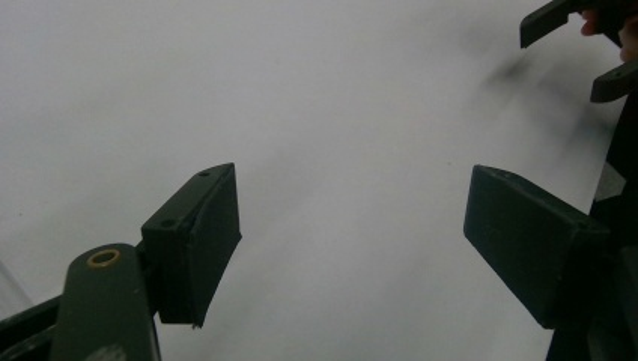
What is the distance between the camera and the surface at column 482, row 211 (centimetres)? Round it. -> It's about 10 cm away.
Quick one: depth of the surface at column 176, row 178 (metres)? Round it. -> About 0.17 m.
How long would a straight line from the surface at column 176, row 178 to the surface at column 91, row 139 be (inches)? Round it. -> Close to 2 in.
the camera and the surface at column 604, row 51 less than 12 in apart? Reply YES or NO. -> NO
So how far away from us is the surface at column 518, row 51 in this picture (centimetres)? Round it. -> Maybe 33 cm.
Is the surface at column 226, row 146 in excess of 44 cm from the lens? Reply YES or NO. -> NO
